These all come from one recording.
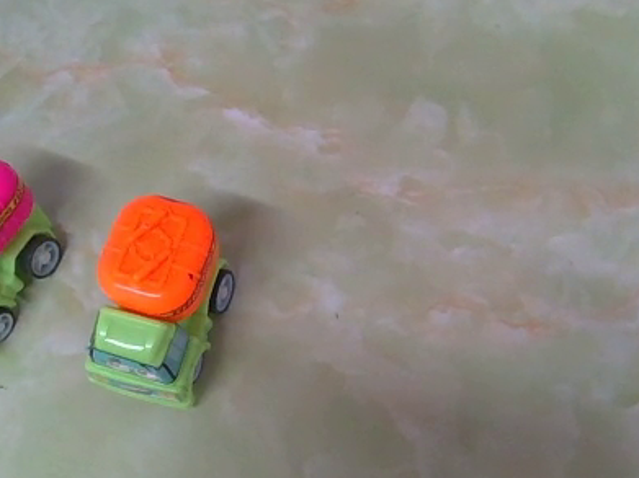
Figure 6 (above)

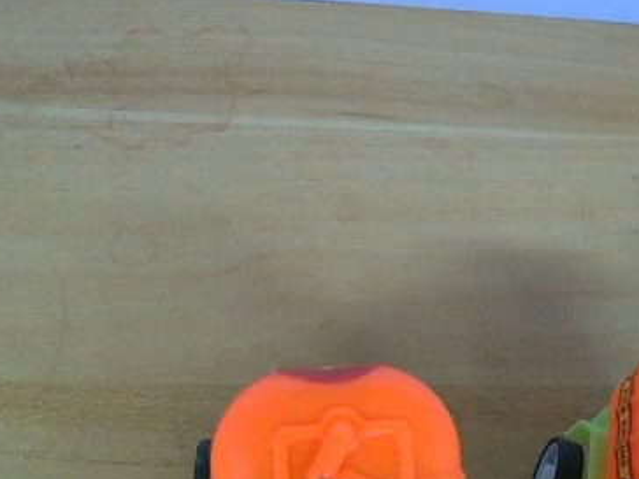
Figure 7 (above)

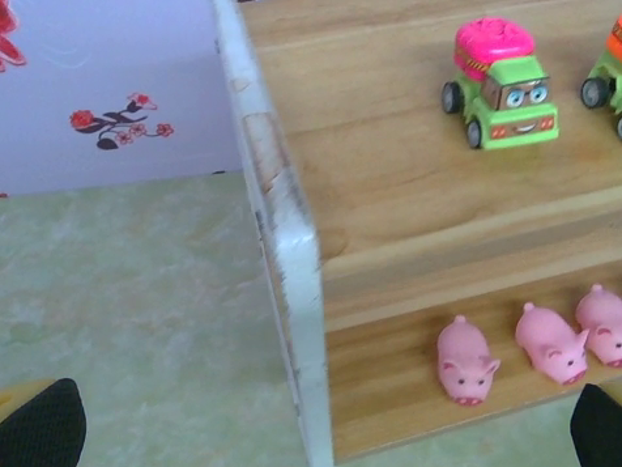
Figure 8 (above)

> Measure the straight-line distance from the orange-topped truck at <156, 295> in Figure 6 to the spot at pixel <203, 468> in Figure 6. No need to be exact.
2 inches.
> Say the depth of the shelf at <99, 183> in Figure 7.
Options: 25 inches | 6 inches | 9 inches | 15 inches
6 inches
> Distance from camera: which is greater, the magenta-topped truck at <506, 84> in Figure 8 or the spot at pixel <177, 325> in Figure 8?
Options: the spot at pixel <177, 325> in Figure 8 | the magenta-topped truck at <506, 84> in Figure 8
the spot at pixel <177, 325> in Figure 8
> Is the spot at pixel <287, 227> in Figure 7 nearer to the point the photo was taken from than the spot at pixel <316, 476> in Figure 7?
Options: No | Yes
No
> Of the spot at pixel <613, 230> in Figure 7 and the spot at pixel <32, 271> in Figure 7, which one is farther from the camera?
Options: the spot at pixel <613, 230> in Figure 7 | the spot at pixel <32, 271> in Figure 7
the spot at pixel <613, 230> in Figure 7
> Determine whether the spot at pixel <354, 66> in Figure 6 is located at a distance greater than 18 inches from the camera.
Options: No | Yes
No
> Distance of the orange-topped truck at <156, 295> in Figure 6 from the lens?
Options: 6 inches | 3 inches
6 inches
